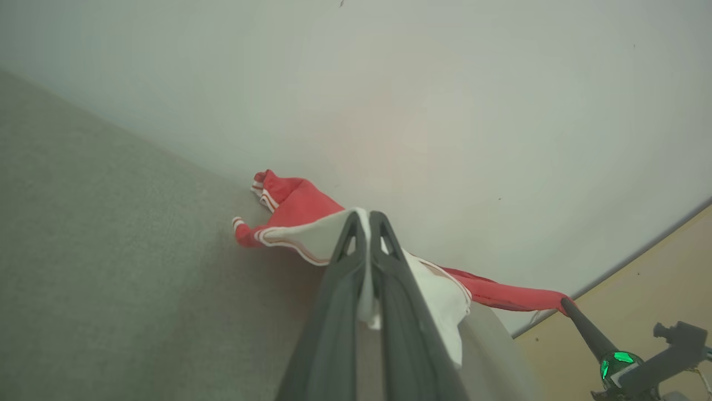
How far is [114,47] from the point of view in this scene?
0.33m

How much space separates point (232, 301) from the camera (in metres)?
0.20

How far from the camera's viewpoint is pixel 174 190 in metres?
0.24

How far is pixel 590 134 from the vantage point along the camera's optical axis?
2.042 ft

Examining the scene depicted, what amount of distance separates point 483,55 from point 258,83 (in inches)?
14.89

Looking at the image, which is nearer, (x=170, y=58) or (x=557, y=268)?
(x=170, y=58)

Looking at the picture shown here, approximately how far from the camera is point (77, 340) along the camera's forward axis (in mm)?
121

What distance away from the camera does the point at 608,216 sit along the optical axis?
0.85m

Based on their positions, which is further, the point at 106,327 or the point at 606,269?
the point at 606,269

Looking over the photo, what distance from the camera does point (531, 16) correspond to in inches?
17.00

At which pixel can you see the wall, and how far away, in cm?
(389, 83), 45.0 cm

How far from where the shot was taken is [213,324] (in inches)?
6.89

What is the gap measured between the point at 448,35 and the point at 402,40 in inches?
3.06

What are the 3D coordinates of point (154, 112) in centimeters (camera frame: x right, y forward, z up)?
(-29.9, 38.8, 14.5)

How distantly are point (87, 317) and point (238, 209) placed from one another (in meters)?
0.17

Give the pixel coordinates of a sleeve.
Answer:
(246, 236)

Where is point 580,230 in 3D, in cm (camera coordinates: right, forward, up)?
(73.2, 85.7, -6.7)

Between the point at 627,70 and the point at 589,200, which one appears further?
the point at 589,200

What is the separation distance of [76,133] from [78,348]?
187 mm
